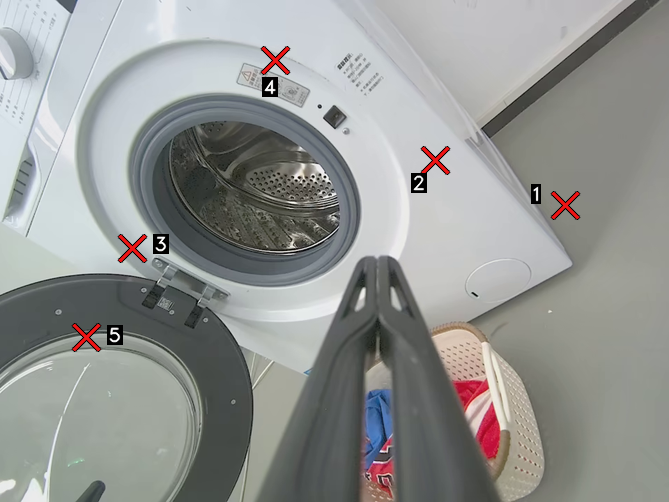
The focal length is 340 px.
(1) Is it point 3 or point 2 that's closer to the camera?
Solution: point 2
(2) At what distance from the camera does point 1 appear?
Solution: 658 mm
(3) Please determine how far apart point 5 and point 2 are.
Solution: 566 mm
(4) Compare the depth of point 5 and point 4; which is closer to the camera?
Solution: point 4
